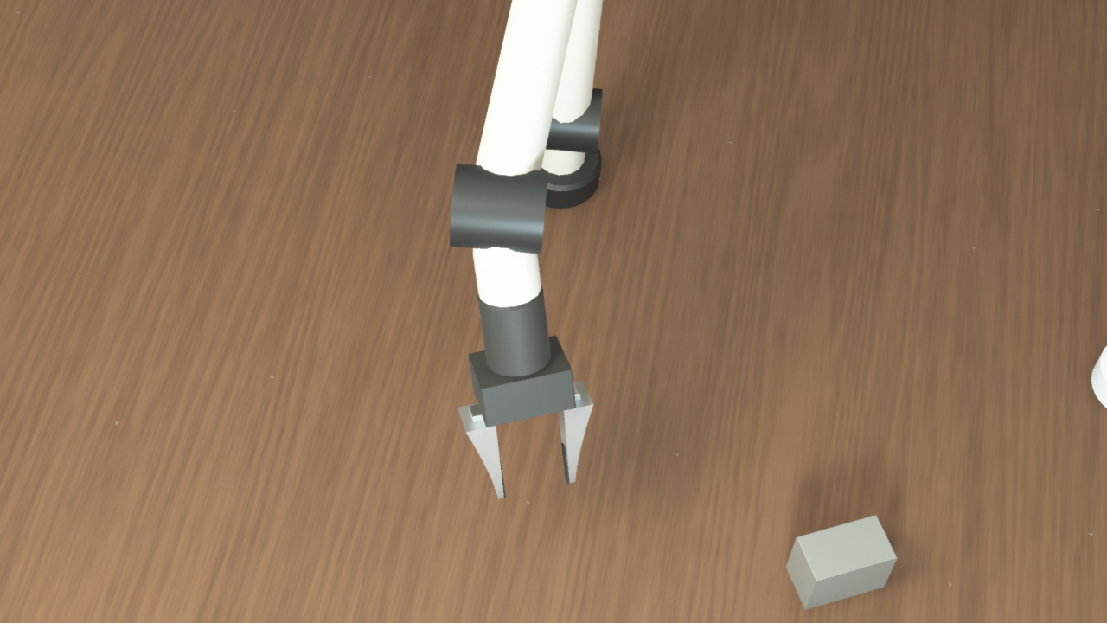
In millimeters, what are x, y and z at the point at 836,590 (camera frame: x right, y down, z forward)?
(239, 235, 1564)

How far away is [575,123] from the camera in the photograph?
1.72m

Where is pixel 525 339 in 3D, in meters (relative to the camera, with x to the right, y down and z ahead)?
(-0.021, 0.021, 1.392)

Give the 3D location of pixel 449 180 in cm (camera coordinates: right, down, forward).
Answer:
(-10.2, -12.8, 181.8)

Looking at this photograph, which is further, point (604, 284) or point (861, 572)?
point (604, 284)

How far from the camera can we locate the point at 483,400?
140.9cm

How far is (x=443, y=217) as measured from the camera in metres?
1.79

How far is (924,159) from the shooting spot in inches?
73.66

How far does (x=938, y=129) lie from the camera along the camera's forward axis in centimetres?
189.5

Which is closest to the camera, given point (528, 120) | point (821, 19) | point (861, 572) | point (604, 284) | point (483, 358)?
point (528, 120)

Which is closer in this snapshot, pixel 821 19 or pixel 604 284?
pixel 604 284

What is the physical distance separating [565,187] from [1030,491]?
0.52m

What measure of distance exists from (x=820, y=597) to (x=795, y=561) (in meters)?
0.04

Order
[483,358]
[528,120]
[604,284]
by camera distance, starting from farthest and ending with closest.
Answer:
[604,284]
[483,358]
[528,120]

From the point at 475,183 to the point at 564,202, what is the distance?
18.35 inches

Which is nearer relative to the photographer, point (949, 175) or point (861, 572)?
point (861, 572)

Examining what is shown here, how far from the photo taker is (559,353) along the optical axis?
4.705ft

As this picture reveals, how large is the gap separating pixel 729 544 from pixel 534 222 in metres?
0.42

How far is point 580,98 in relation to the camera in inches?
67.03

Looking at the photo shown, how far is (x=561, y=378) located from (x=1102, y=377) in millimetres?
572

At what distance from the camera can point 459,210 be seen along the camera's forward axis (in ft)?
4.36

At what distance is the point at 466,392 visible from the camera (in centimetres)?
168.1

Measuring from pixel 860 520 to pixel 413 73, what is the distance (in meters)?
0.67
